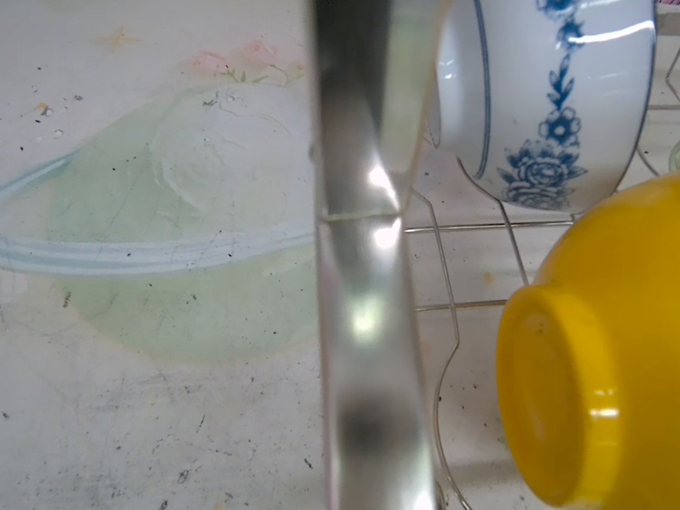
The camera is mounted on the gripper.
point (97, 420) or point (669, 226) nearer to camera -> Point (669, 226).
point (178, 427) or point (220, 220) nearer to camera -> Point (178, 427).
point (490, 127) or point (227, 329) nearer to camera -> Point (490, 127).
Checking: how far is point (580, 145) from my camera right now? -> Approximately 12.4 centimeters.
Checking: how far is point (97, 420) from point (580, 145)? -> Approximately 21.4 centimeters.
